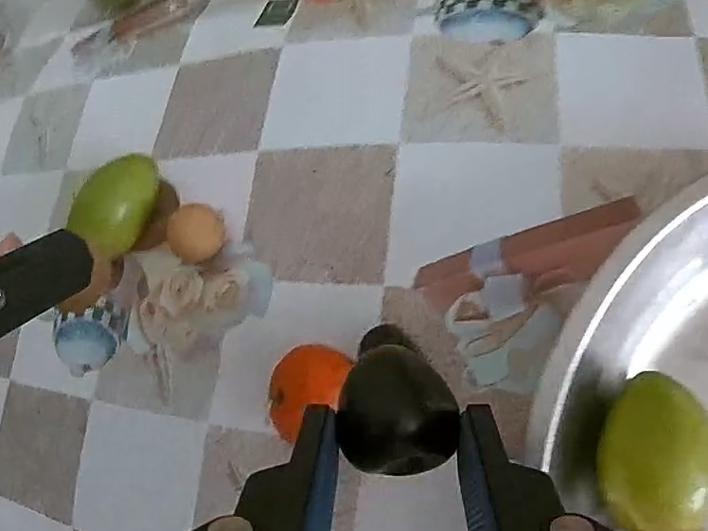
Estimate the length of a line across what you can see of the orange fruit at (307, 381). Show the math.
Physical span ≈ 3.2 cm
Edge pixels: (270, 419), (338, 351)
Apparent span = √((338 - 270)² + (419 - 351)²) = 96 px
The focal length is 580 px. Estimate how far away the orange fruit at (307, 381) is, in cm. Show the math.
Distance = focal length · physical span / apparent span = 580 · 3.2 / 96 = 19.3 cm
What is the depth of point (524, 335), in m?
0.20
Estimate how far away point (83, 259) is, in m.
0.15
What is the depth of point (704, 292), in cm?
18.3
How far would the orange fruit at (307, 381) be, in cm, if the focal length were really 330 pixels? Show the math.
Distance = focal length · physical span / apparent span = 330 · 3.2 / 96 = 11.0 cm
